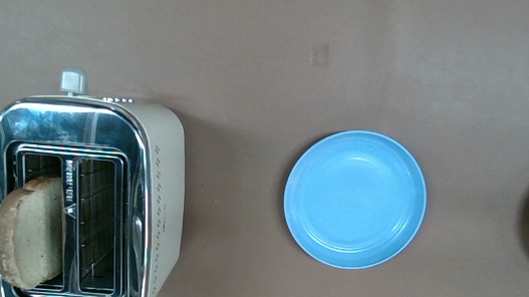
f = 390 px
Prompt: Hey, how wide's the blue plate at (356, 191), in cm?
Response: 20.0

Prompt: How far does the blue plate at (356, 191) lie from the point of view of this shot, in cm?
Response: 55.9

Prompt: How far would I have to move to get from the blue plate at (356, 191) to the toaster at (113, 150) in a straight line, in cm?
Response: 33.7

